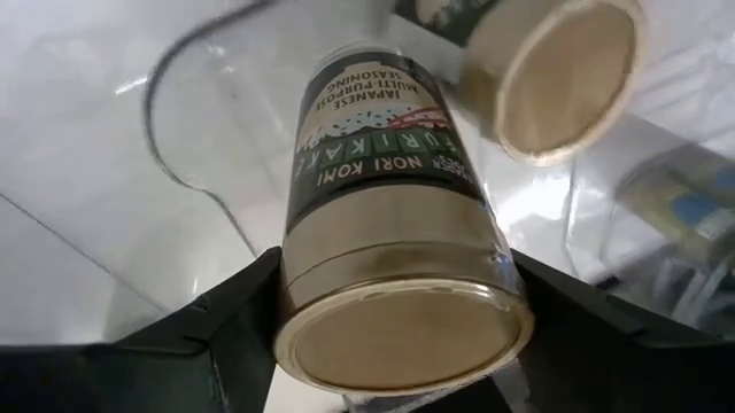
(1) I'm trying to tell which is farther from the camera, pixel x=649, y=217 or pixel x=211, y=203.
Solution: pixel x=649, y=217
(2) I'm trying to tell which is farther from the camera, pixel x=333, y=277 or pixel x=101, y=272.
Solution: pixel x=101, y=272
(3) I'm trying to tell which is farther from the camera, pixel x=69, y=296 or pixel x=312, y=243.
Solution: pixel x=69, y=296
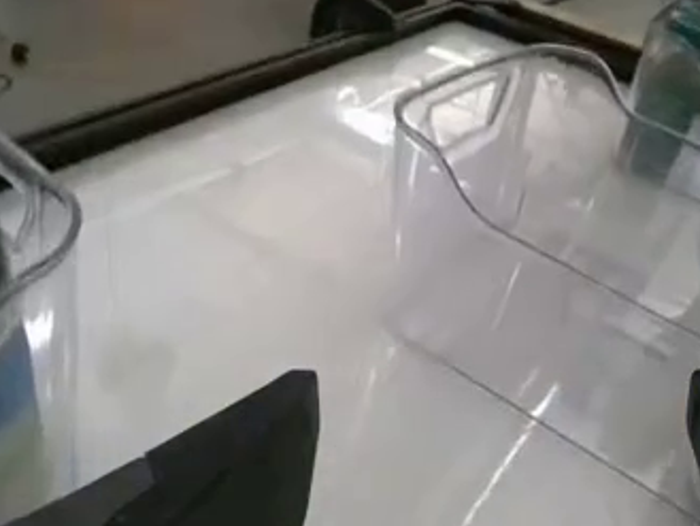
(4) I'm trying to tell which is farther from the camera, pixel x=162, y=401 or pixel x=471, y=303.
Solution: pixel x=471, y=303
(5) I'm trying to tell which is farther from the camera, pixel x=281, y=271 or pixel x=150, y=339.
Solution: pixel x=281, y=271
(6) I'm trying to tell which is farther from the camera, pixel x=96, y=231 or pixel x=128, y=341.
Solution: pixel x=96, y=231
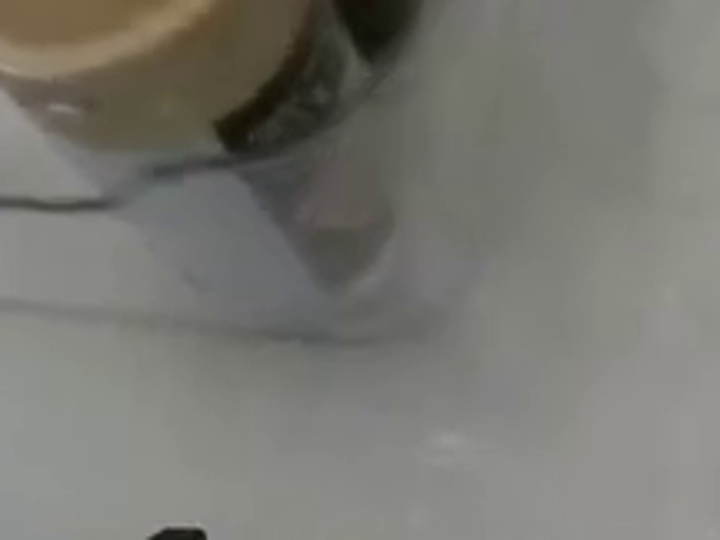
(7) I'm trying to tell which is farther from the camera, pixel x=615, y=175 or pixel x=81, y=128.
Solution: pixel x=615, y=175
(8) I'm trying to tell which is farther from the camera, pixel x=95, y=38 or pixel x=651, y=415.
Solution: pixel x=651, y=415
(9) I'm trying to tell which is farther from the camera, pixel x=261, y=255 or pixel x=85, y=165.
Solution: pixel x=261, y=255
